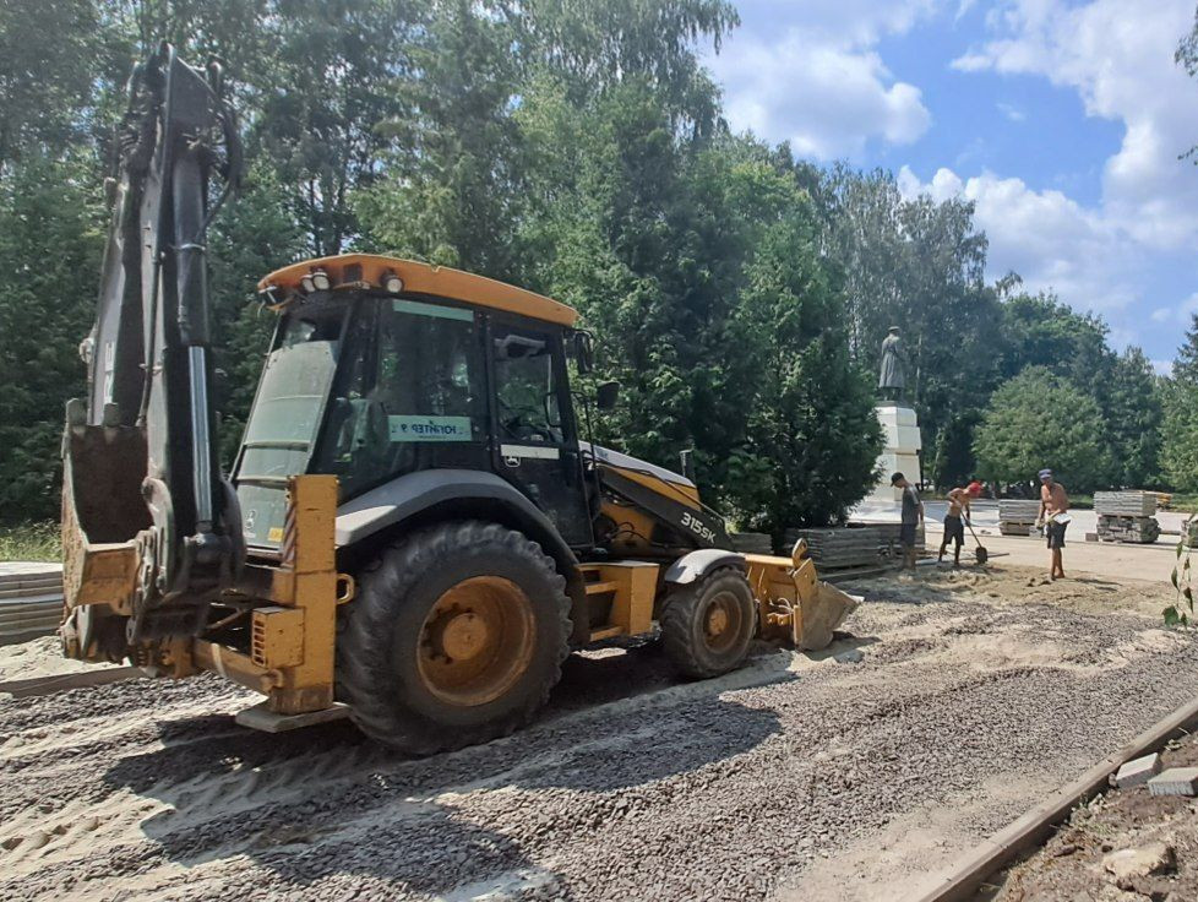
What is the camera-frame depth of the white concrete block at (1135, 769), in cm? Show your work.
Opposite edges: (1114, 781), (1161, 765)
Physical size parallel to the image plane: about 25.5 cm
Size in the image = sqrt((1161 - 1114)^2 + (781 - 765)^2) = 50 px
Focal length: about 850 px
Depth = focal length * physical size / size in the image = 850 * 25.5 / 50 = 433.5 cm
